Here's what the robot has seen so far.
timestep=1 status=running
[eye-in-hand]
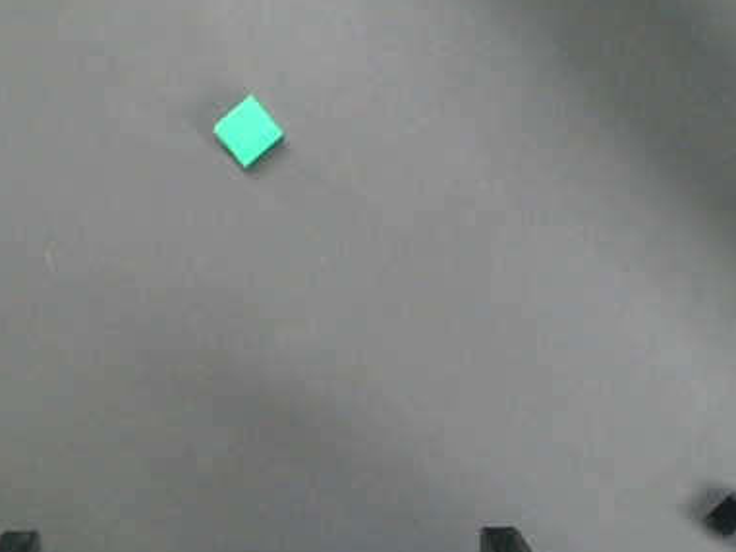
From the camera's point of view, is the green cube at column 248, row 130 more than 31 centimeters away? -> yes
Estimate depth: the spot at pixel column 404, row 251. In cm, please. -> 58.7 centimeters
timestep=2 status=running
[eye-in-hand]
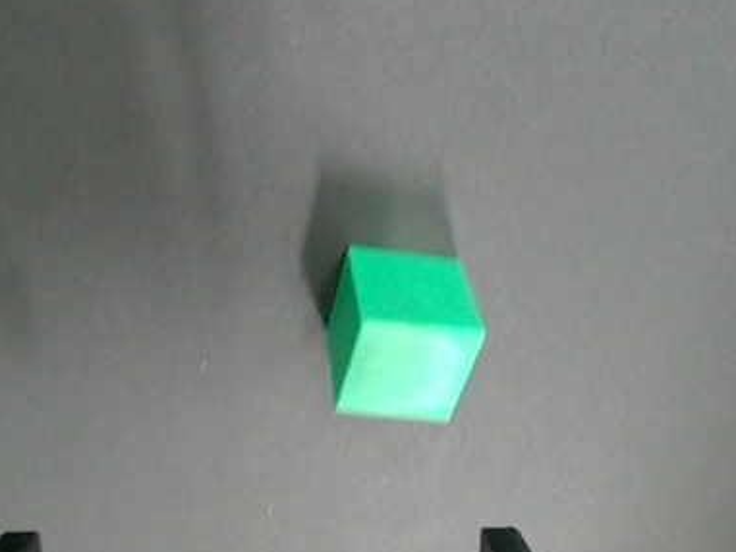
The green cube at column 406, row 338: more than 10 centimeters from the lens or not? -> yes
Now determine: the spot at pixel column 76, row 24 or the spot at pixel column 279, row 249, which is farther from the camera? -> the spot at pixel column 279, row 249
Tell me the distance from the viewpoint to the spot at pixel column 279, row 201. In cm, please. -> 21.2 centimeters
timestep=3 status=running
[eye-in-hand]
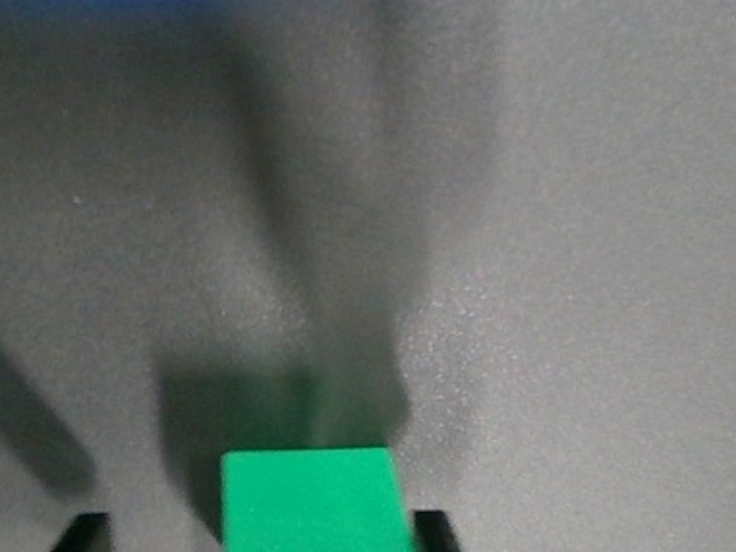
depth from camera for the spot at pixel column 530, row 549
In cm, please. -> 18.9 centimeters
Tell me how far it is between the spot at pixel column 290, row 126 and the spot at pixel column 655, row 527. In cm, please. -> 14.5 centimeters
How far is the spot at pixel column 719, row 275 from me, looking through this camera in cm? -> 14.4 centimeters
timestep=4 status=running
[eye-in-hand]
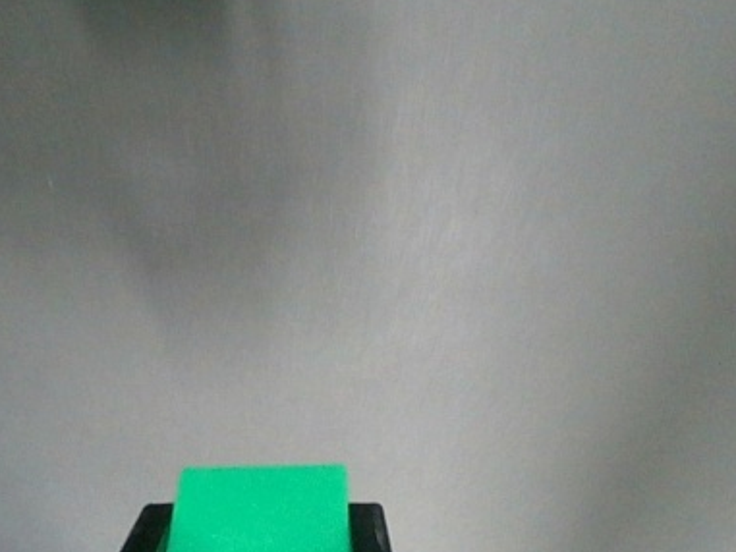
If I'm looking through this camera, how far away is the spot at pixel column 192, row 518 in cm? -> 13.9 centimeters
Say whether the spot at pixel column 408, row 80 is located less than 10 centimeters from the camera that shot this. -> no
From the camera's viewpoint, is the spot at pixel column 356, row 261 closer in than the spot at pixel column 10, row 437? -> yes
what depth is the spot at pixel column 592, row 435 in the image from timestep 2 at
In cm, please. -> 28.9 centimeters
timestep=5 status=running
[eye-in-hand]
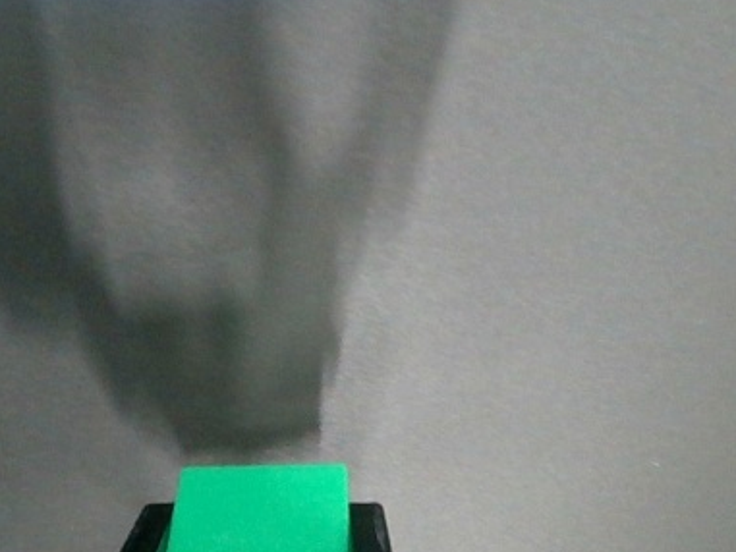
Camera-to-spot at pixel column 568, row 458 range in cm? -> 20.2 centimeters
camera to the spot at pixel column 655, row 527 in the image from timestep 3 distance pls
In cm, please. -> 19.3 centimeters
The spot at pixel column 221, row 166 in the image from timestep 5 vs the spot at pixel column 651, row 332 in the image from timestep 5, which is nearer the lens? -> the spot at pixel column 221, row 166 in the image from timestep 5
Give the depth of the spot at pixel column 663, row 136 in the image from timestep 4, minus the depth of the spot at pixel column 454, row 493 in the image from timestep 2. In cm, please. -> -6.8 centimeters
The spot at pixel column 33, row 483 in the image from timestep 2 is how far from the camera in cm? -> 26.8 centimeters
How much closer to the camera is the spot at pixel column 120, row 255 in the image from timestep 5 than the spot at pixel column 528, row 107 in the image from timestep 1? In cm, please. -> 42.9 centimeters
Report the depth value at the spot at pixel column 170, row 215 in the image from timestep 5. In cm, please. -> 14.2 centimeters
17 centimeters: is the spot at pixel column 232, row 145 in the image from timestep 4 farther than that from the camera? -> yes
